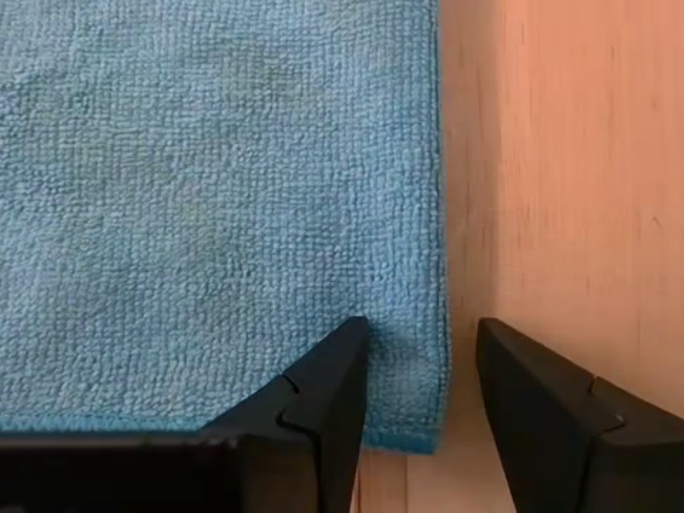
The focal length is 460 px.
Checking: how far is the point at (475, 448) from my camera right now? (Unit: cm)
Measured from the camera, the point at (475, 448) is 10 centimeters away.
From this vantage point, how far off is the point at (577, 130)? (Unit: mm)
In this image, the depth of the point at (577, 130) is roughly 111 millimeters.
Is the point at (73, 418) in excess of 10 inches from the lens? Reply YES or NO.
NO
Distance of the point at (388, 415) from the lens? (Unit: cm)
The range from the camera to the point at (388, 415) is 10 centimeters.
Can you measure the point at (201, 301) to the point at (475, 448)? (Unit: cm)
The direct distance between the point at (201, 301) and the point at (475, 448) works out to 7 centimeters.
